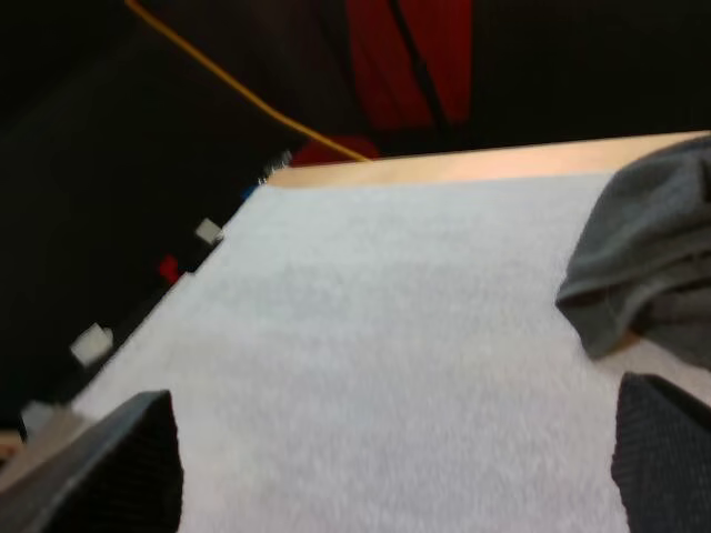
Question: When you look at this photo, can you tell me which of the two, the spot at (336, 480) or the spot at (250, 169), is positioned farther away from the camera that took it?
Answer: My answer is the spot at (250, 169).

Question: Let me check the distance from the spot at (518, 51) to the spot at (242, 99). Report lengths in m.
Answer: Around 0.59 m.

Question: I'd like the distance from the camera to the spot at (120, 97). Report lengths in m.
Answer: Estimated at 1.30 m.

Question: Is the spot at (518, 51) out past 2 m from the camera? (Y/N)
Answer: N.

